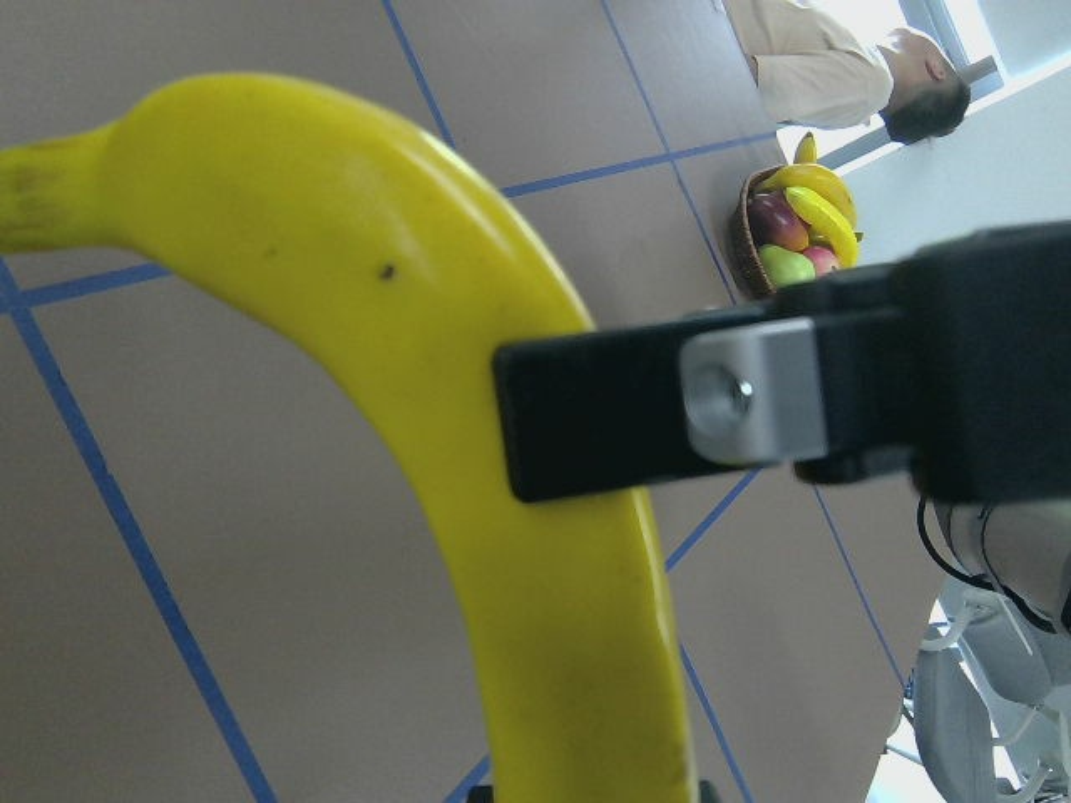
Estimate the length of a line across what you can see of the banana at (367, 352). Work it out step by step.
True span: about 14.0 cm
Edges: (141, 102), (685, 702)
Span in the image = sqrt((685 - 141)^2 + (702 - 102)^2) = 810 px
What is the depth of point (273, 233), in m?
0.125
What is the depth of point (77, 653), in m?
0.396
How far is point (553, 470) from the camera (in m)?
0.110
